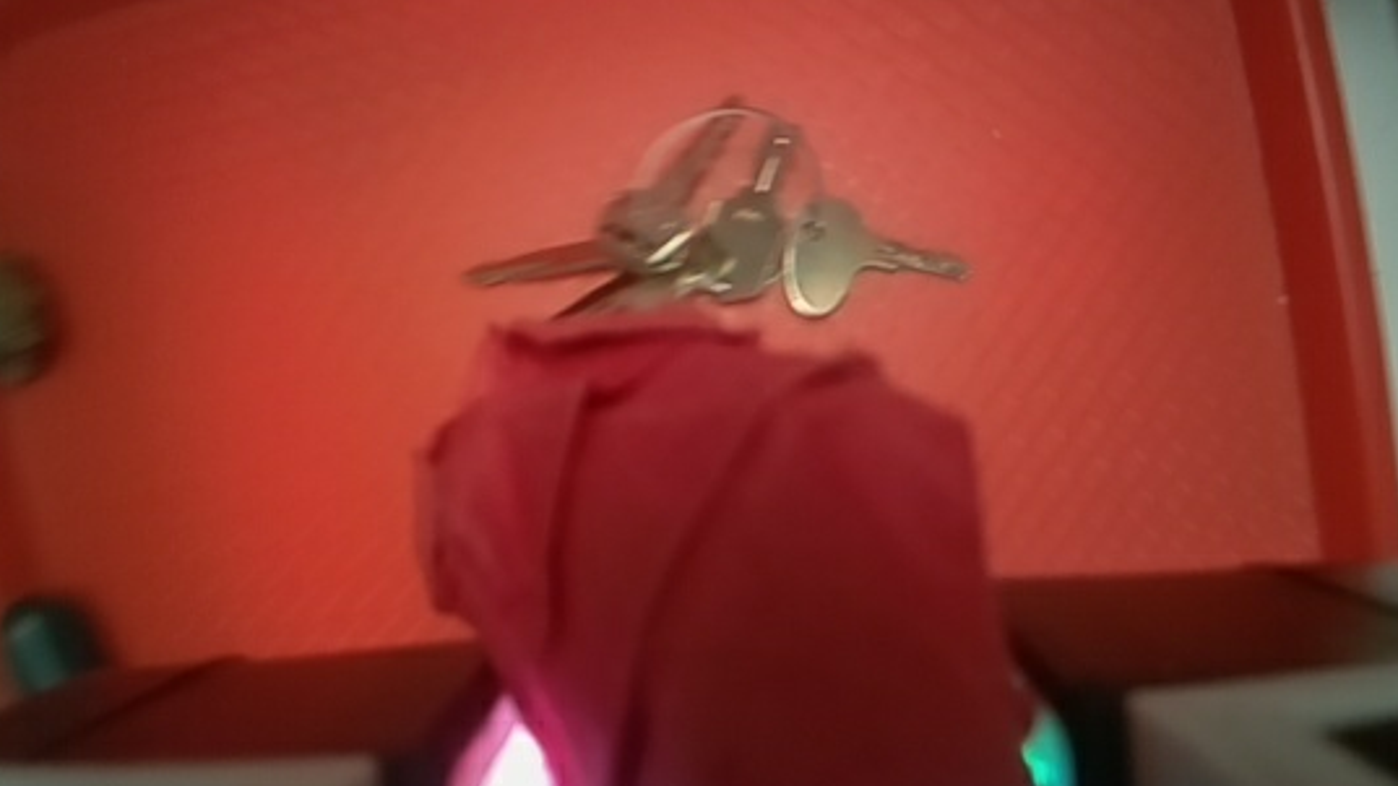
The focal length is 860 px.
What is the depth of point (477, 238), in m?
0.238
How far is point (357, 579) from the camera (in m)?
0.245
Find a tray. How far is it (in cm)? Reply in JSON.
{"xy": [274, 76], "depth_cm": 23.4}
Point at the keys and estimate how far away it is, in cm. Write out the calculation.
Location: (730, 245)
Endpoints: (715, 300), (721, 105)
Apparent size = √((721 - 715)² + (300 - 105)²) = 195 px
Real size ≈ 5.4 cm
Distance from the camera = focal length × real size / apparent size = 860 × 5.4 / 195 = 23.8 cm
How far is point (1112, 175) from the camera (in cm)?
24.0
